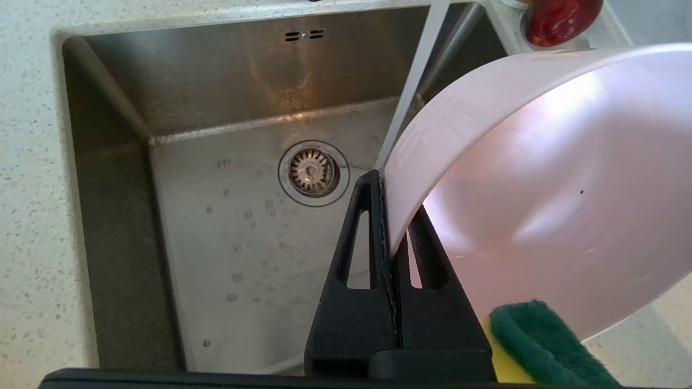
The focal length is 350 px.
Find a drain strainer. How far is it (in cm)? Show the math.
Location: (313, 165)
Opposite edges: (278, 173), (349, 173)
Apparent size = 349 - 278 = 71 px
Real size ~ 11.6 cm
Depth = focal length * real size / apparent size = 350 * 11.6 / 71 = 57.2 cm
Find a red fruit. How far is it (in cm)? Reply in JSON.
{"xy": [560, 17], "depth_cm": 43.4}
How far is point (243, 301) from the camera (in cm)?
49.4
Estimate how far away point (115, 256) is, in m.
0.348
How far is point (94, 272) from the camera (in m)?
0.302
